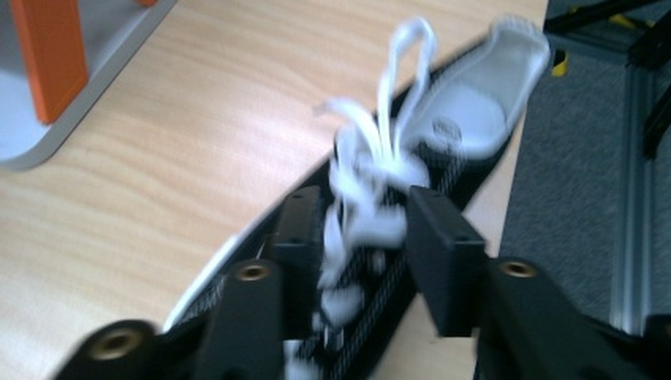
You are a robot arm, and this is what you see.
Report the depth value at the spot at pixel (x=119, y=360). (in centimetres) Write numbers in words.
=> Five centimetres
So how far away from us is the spot at pixel (x=103, y=95) in this picture? (in centimetres) Write numbers in words.
=> Twenty-three centimetres
What's the camera's distance to the spot at pixel (x=163, y=247)? (in centimetres) Write numbers in words.
=> Nineteen centimetres
What's the camera's distance to the spot at pixel (x=222, y=190)? (in centimetres) Write numbers in words.
=> Twenty-one centimetres
Camera distance of the spot at pixel (x=523, y=284)? (in centimetres) Write numbers in words.
=> Six centimetres
Camera distance of the spot at pixel (x=485, y=154)? (in centimetres) Write numbers in words.
=> Seventeen centimetres
Between the spot at pixel (x=163, y=247) and the spot at pixel (x=222, y=190), how far is it? (in centimetres) Write numbers in words.
=> Four centimetres
How far is the spot at pixel (x=193, y=249) from where the picture was taken? (in centimetres) Write numbers in words.
=> Nineteen centimetres
